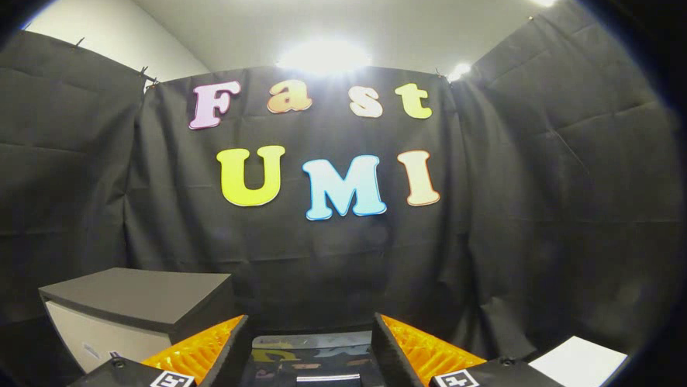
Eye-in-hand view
Operator: Find the distance between the spot at (349, 182) and the camera. Tell me briefly.
Robot: 1.141 meters, roughly.
Operator: The spot at (498, 122) from the spot at (349, 182), distance? Tell me briefly.
Robot: About 0.840 meters.
Operator: How far do you reckon the spot at (263, 143) is from the spot at (297, 145)? Tell me briefly.
Robot: ~0.166 meters
Operator: Distance of the spot at (297, 145) from the lens? Tell me briefly.
Robot: Looks like 1.164 meters.
